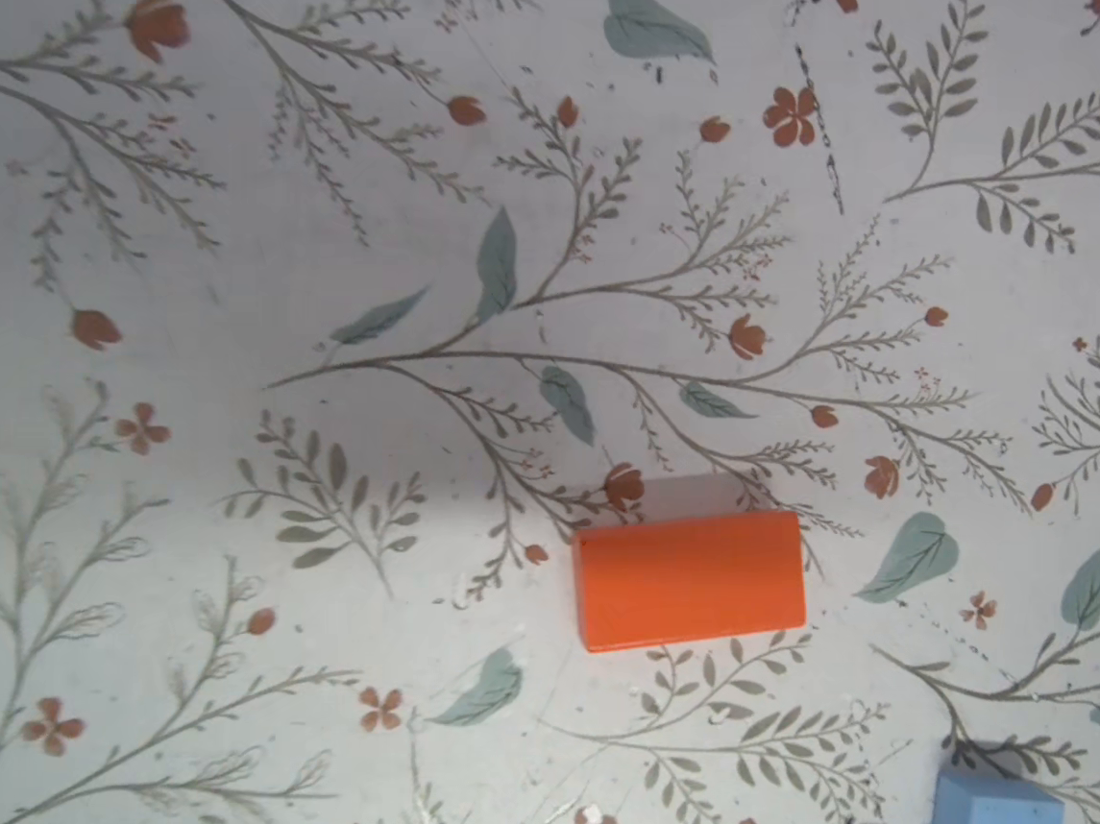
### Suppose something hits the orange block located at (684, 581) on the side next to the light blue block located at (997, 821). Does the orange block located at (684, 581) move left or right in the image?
left

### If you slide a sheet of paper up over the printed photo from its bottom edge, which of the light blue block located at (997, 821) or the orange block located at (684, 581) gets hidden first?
the light blue block

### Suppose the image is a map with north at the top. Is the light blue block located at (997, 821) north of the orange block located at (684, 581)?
no

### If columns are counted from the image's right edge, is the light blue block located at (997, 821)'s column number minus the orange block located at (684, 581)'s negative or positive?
negative

